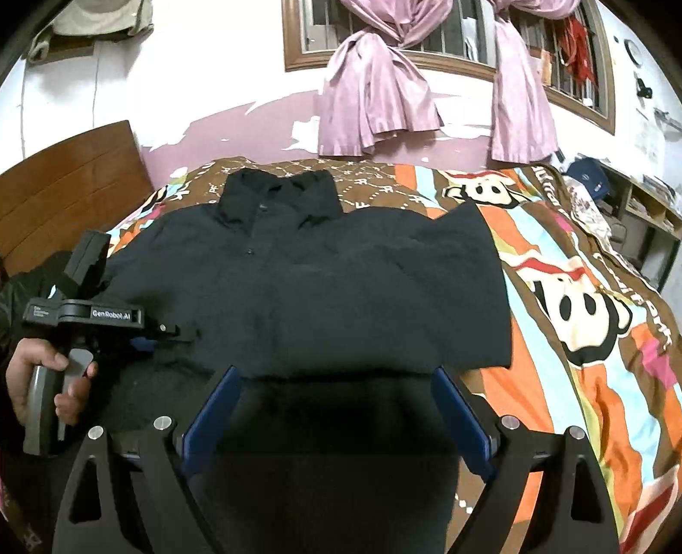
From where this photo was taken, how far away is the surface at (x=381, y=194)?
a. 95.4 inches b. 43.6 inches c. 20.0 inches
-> c.
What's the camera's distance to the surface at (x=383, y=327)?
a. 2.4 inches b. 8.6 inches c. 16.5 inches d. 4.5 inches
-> b.
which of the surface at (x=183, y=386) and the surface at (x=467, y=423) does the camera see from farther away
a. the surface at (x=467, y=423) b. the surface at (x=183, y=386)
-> b.
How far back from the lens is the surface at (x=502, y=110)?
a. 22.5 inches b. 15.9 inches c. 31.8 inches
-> c.
